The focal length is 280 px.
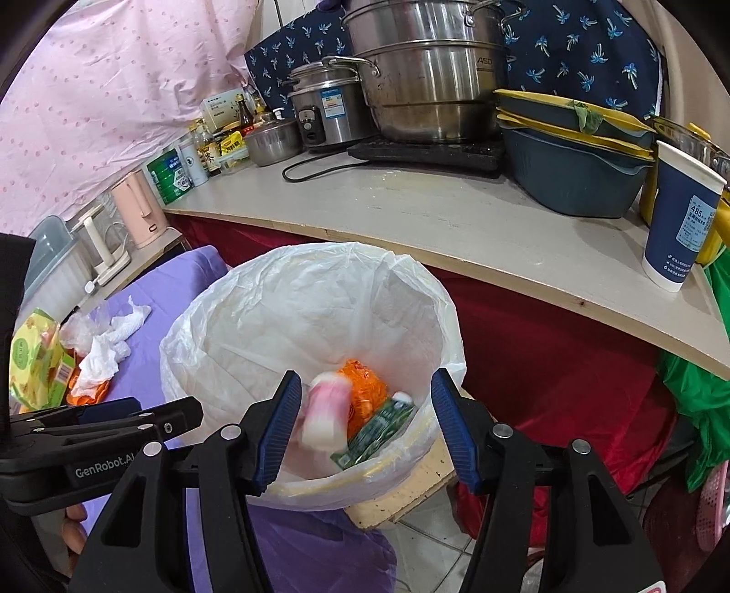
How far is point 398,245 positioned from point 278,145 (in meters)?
0.644

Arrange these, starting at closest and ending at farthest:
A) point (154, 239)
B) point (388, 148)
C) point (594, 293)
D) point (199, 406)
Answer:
point (199, 406)
point (594, 293)
point (388, 148)
point (154, 239)

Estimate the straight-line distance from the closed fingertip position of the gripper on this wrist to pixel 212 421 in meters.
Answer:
0.162

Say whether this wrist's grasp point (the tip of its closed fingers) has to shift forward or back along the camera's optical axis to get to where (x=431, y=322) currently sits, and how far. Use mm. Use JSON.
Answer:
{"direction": "forward", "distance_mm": 116}

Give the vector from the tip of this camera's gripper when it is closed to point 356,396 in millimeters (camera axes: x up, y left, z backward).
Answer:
(-81, 15, -229)

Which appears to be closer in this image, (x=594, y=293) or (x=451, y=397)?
(x=451, y=397)

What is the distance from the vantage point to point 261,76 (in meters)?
0.859

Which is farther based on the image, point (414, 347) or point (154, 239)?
point (154, 239)

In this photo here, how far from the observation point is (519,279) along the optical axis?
0.211 m

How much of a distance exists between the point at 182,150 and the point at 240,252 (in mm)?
525

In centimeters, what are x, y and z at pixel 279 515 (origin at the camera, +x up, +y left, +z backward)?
(-22.8, 9.5, -23.5)

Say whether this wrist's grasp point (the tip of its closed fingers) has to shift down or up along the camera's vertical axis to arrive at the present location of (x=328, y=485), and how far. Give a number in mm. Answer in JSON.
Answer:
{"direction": "down", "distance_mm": 63}

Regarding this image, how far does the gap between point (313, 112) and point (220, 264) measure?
42.1 centimetres

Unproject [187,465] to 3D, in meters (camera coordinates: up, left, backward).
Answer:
(-0.048, 0.054, -0.062)

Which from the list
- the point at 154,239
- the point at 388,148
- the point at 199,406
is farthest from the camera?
the point at 154,239

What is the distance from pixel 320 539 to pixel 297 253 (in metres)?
0.360

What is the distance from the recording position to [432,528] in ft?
2.044

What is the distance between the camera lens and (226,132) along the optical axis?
2.880 ft

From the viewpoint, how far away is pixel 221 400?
227 millimetres

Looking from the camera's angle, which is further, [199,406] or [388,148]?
[388,148]

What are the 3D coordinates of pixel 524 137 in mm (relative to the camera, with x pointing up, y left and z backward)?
(194, -181, -245)

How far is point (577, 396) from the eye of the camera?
0.336m

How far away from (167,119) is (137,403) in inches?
45.11

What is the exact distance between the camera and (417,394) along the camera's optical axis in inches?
13.55

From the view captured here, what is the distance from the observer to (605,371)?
0.281 meters

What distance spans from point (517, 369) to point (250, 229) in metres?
0.592

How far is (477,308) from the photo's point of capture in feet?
0.969
